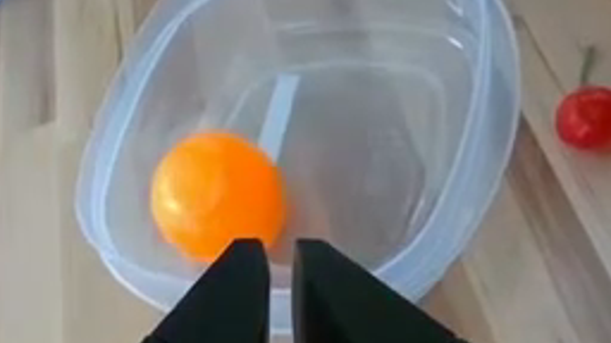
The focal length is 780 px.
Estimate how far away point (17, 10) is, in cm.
50.6
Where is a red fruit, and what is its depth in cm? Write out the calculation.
Position in the image: (593, 110)
Edges: (591, 86), (591, 148)
Apparent size = 148 - 86 = 62 px
True size ≈ 2.2 cm
Distance from the camera = focal length · true size / apparent size = 780 · 2.2 / 62 = 27.7 cm
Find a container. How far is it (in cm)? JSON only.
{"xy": [328, 44], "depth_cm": 36.4}
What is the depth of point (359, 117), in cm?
33.4
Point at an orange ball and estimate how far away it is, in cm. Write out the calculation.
Position in the image: (218, 184)
Edges: (154, 209), (279, 179)
Apparent size = √((279 - 154)² + (209 - 179)²) = 129 px
True size ≈ 5.1 cm
Distance from the camera = focal length · true size / apparent size = 780 · 5.1 / 129 = 30.8 cm
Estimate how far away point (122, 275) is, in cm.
34.4
